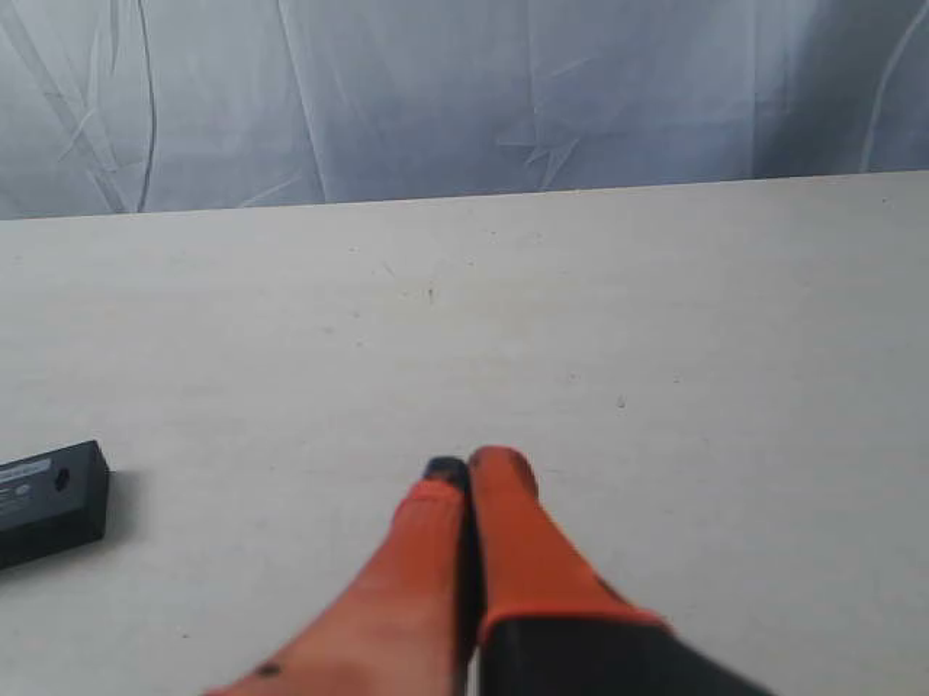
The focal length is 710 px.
Prompt: Which way should I jog the tool to line it up with the box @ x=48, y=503, left or right? Tell me briefly.
Response: Left, no doubt.

Prompt: Would the gripper still be short of the box after advancing 8 centimeters in the direction it points? Answer yes or no.
Response: yes

